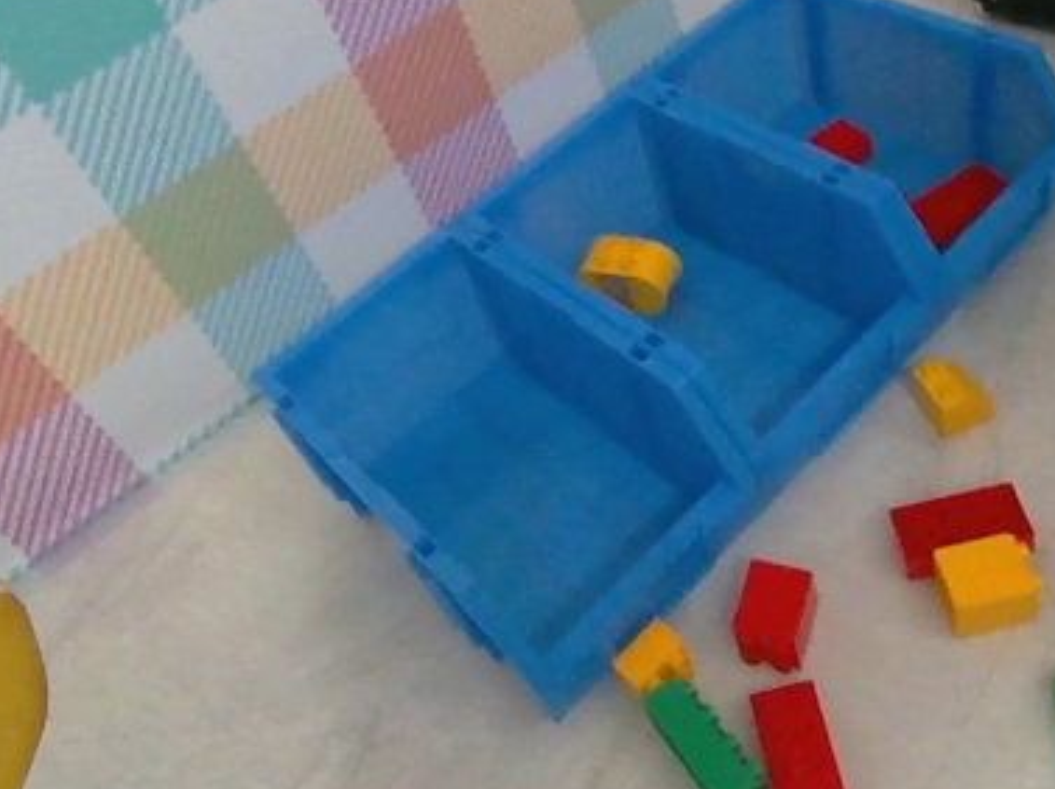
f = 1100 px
Fingers open to 0.2 meters. Is the blue tray near <566, 449> too wide for them? Yes or no?
Answer:
Yes
Relative to the blue tray near <566, 449>, is the red lego near <801, 765> on the left or the right in the image?
Answer:
Right
Which way does the blue tray near <566, 449> have to go in the picture to reach the red lego near <801, 765>? Up or down?
Answer:
Down
To reach the blue tray near <566, 449>, which vertical direction in the picture must the green brick near <709, 751> travel?
Answer:
Up
